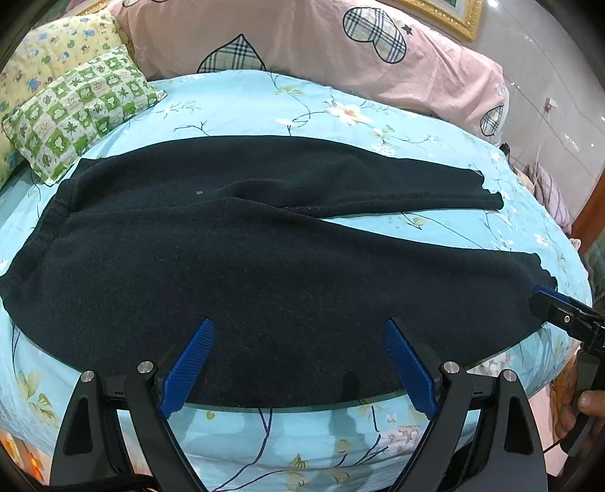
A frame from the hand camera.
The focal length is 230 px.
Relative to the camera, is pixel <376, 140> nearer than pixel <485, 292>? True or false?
False.
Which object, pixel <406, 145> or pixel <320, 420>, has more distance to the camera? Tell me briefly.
Pixel <406, 145>, it's more distant.
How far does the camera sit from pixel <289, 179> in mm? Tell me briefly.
That's 244 mm.
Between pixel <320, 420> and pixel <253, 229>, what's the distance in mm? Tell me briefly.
It comes to 152 mm.
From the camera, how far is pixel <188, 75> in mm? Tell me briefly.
Around 421 mm.
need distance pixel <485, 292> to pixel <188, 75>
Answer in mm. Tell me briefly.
Estimated: 722 mm.
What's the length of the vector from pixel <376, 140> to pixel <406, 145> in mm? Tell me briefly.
Around 66 mm, point to point.
